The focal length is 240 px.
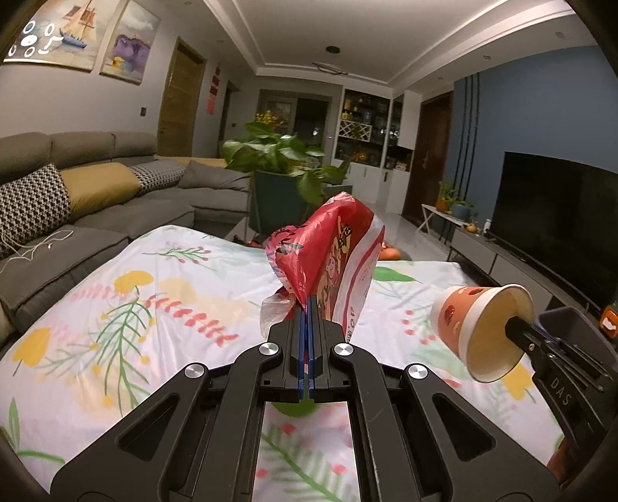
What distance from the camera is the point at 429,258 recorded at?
84.24 inches

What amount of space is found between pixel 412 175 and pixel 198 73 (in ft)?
12.721

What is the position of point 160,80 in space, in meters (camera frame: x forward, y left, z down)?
(1.623, 1.546, -1.778)

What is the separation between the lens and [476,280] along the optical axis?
1.730 meters

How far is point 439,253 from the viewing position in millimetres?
2323

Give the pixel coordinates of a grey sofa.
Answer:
[94, 215]

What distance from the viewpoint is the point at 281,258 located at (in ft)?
0.404

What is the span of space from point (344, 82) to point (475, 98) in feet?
8.865

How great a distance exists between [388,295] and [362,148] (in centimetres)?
461.3

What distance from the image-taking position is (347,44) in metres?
2.391

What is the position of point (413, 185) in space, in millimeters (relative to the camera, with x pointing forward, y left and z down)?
(3792, -1838, -1148)

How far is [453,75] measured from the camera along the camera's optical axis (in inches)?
83.09

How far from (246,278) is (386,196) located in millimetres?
4272

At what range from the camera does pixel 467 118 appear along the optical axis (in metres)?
2.156

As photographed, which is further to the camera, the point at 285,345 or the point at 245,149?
the point at 245,149

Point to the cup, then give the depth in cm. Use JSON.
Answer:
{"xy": [480, 332], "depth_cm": 11.2}

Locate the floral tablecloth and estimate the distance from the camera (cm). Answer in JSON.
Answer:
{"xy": [153, 309], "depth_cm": 22.7}

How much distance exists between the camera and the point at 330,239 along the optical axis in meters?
0.148

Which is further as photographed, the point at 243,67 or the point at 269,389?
the point at 243,67

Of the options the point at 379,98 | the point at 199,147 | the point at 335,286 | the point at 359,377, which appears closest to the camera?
the point at 359,377
